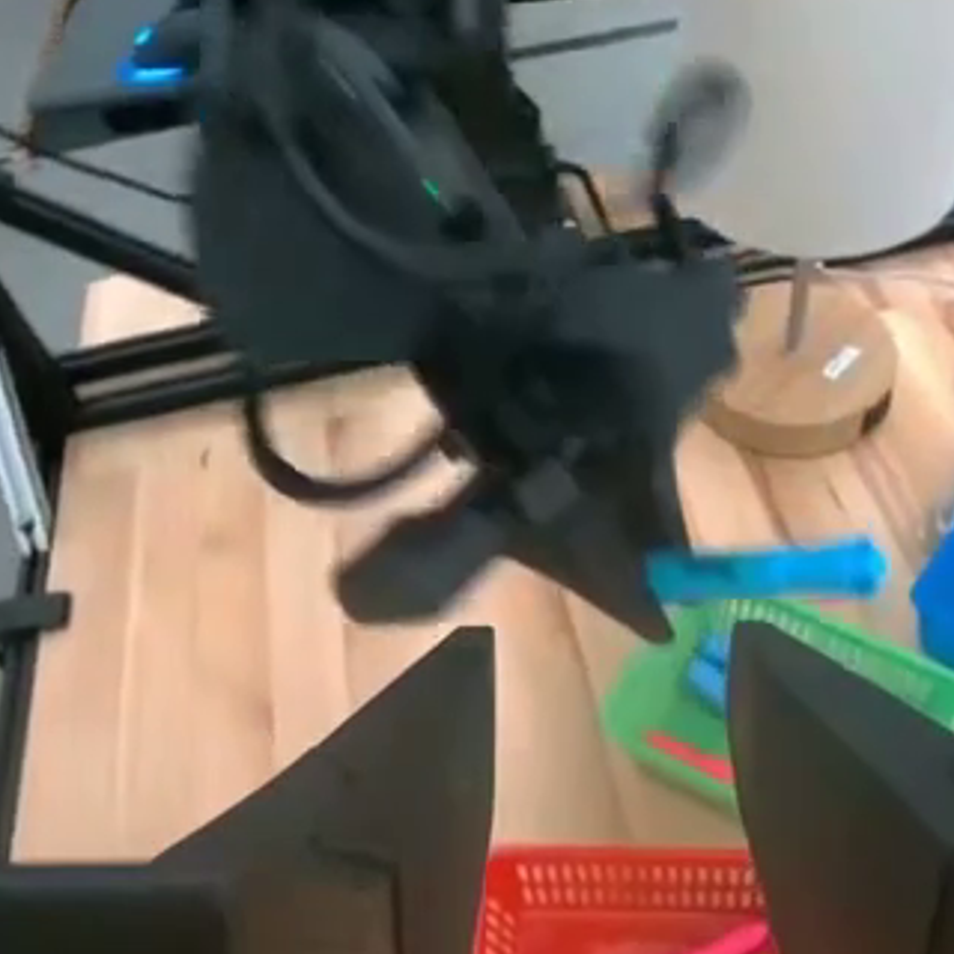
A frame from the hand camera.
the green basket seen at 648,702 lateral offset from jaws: 2.2 inches right
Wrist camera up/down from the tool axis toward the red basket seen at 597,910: down
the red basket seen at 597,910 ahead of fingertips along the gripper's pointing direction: 10.8 inches
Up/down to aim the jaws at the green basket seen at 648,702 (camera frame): down
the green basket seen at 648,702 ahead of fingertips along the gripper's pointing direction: 13.7 inches
